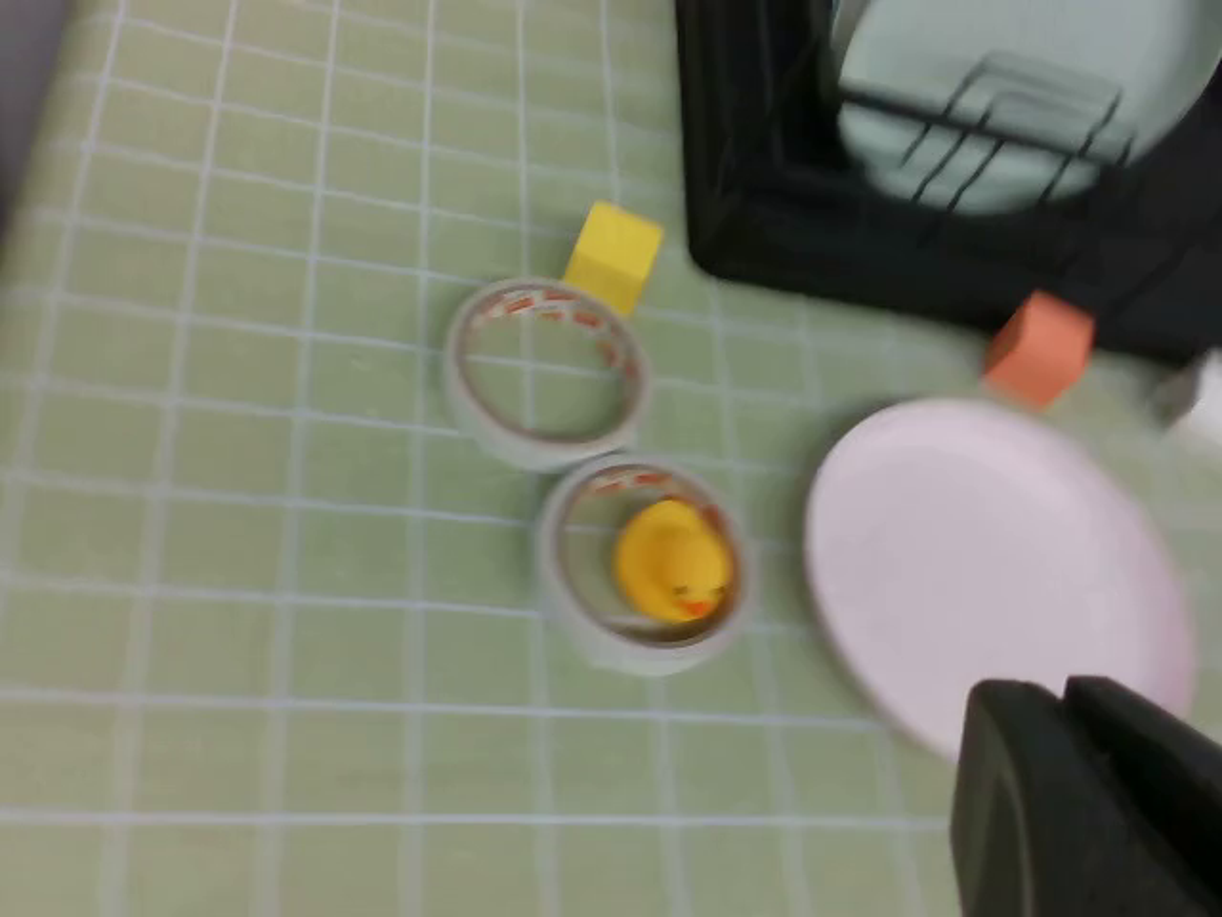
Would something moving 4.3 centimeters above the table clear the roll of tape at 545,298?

yes

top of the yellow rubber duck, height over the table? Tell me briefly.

It reaches 3.1 centimeters.

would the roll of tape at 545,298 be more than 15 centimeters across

no

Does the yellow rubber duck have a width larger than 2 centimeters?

yes

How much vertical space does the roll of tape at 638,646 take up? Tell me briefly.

It stands 1.7 centimeters high.

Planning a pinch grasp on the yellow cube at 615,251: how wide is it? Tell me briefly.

3.4 centimeters or so.

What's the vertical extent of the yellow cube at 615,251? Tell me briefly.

I'd say 3.9 centimeters.

